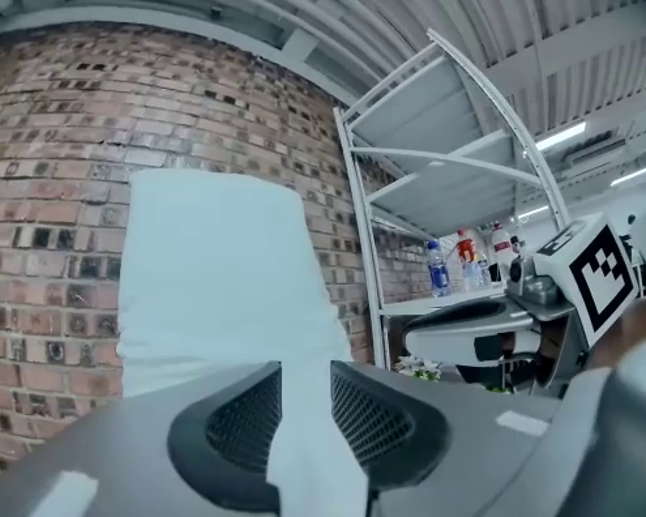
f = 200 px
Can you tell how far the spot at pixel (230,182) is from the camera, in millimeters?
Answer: 349 mm
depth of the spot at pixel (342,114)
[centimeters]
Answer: 90.2 cm
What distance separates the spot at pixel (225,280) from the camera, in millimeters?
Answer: 260 mm
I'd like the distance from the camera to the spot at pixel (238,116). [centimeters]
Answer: 60.6 cm
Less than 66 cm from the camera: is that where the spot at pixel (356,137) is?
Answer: no
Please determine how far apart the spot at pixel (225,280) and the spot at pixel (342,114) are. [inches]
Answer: 41.1 in
